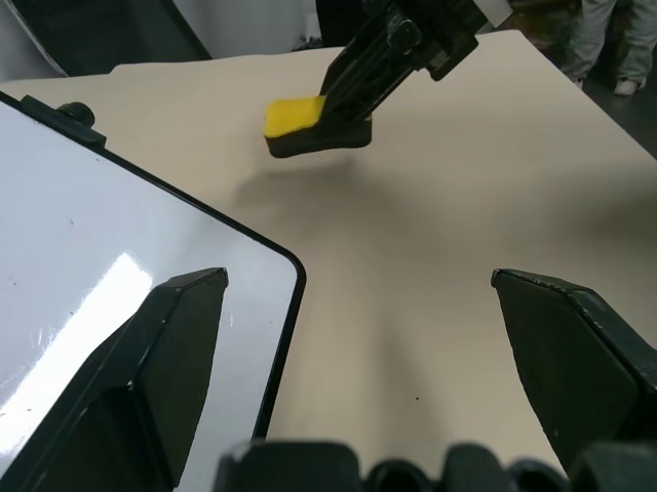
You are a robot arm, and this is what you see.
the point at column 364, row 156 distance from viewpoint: 29.5 cm
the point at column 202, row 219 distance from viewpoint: 18.3 cm
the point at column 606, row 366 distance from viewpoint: 6.4 cm
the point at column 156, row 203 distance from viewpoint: 17.4 cm
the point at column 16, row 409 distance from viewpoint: 10.8 cm
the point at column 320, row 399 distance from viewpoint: 16.1 cm
